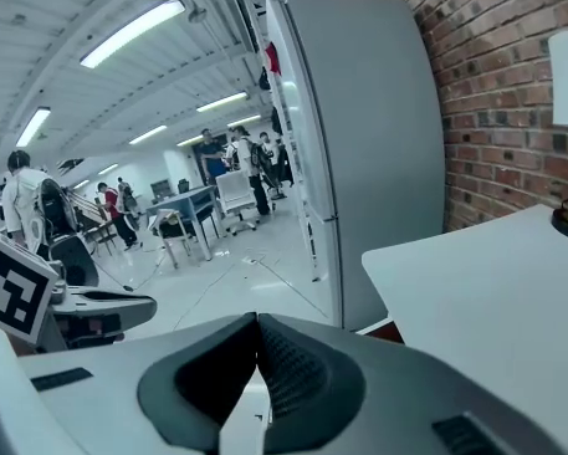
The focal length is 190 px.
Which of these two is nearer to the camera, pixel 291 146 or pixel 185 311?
pixel 291 146

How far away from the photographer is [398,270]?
0.525m

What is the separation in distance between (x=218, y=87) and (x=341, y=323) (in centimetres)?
894.8

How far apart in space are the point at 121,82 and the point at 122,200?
4066 mm

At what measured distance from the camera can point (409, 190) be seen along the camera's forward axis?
1.166 meters

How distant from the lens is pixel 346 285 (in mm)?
1418

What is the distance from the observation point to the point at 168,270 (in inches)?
151.61

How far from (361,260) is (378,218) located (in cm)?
32.3

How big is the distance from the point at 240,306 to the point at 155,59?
261.08 inches

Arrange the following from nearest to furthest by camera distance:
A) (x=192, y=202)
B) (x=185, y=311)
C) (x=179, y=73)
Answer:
1. (x=185, y=311)
2. (x=192, y=202)
3. (x=179, y=73)

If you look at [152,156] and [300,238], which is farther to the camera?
[152,156]

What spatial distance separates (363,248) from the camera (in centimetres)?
129.8

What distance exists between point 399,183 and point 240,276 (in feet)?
9.091

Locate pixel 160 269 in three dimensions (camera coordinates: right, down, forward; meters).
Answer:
(-2.978, 1.075, 3.961)

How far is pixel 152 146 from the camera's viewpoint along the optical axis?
6260 mm

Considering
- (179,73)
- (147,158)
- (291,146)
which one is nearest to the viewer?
(291,146)

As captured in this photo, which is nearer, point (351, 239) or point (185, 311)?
point (351, 239)

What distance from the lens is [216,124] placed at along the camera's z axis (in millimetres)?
7040

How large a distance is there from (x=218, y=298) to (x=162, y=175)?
21.413 feet

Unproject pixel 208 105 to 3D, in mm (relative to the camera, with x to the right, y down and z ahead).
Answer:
(-2979, -5071, 6402)

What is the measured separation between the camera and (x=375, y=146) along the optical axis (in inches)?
41.71

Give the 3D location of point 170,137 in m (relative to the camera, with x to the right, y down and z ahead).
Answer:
(-4.658, -3.811, 6.460)

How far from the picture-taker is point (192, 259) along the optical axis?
4.194m
